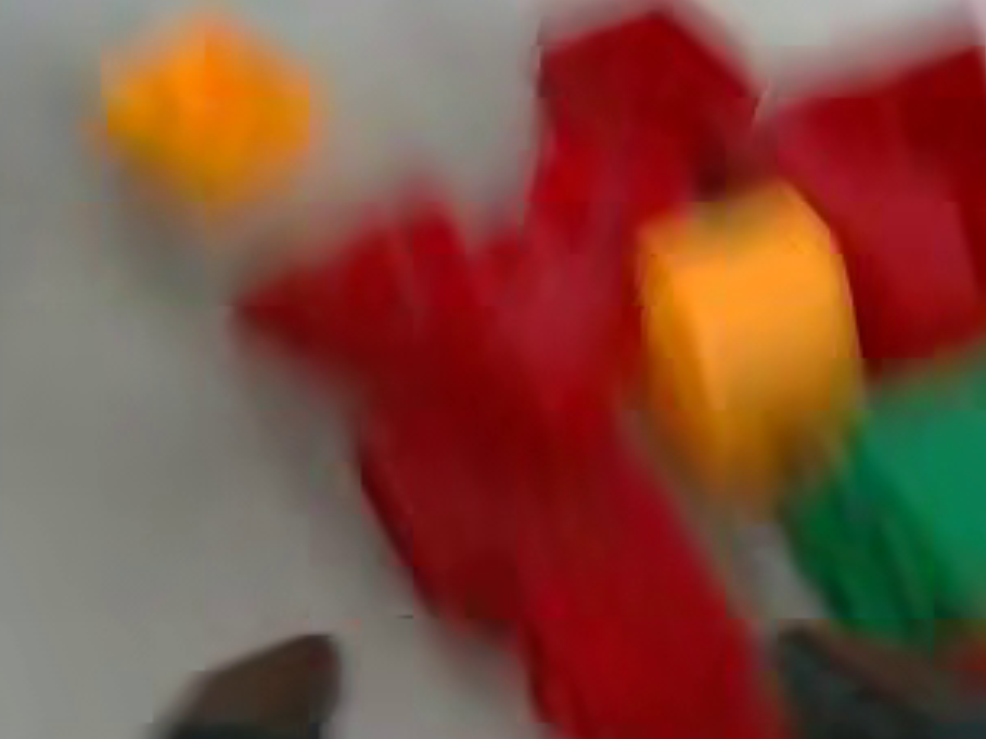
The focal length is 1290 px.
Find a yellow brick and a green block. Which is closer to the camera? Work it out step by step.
Yellow brick: at (746, 297), depth ≈ 18.6 cm
Green block: at (968, 493), depth ≈ 16.6 cm
Depths: 16.6 < 18.6
Answer: green block
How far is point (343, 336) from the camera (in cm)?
19.5
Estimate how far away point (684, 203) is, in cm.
20.8
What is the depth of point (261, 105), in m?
0.223
